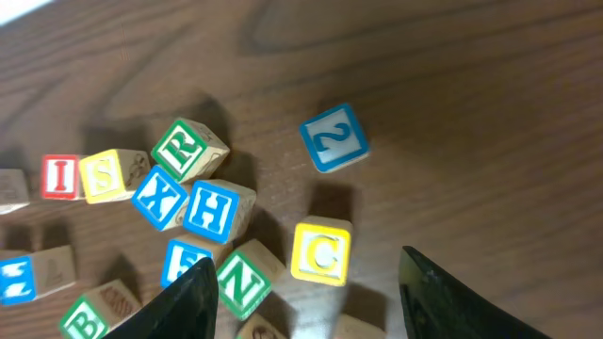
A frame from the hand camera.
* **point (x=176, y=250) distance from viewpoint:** 183 mm
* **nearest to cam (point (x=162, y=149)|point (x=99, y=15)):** point (x=162, y=149)
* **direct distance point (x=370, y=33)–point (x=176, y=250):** 179 mm
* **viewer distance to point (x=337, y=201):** 194 mm
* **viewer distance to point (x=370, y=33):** 191 mm
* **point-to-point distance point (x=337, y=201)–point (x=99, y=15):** 232 mm
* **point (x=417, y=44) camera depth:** 185 mm
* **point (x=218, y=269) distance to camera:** 177 mm
